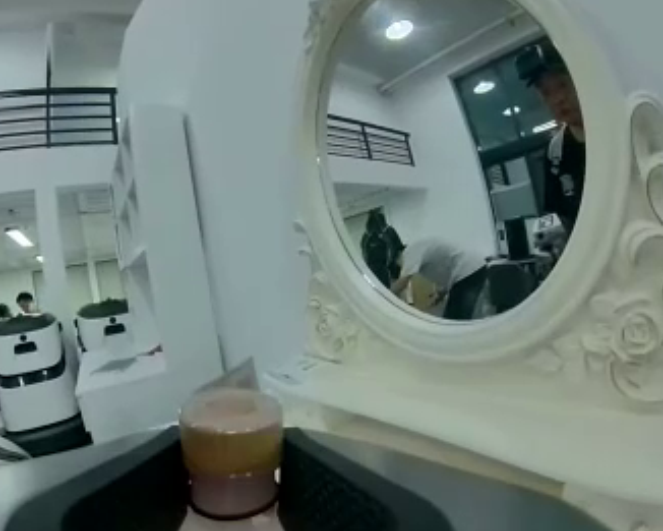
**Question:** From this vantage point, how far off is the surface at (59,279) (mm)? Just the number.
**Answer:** 2142

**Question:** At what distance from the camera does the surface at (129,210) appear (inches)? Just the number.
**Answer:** 48.6

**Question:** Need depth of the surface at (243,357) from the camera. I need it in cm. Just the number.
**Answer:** 105.6

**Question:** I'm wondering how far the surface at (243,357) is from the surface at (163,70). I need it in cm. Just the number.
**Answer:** 163.2

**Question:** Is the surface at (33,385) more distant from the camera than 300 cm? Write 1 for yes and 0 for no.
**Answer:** 0

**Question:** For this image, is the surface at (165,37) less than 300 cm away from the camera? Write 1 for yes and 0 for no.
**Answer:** 1

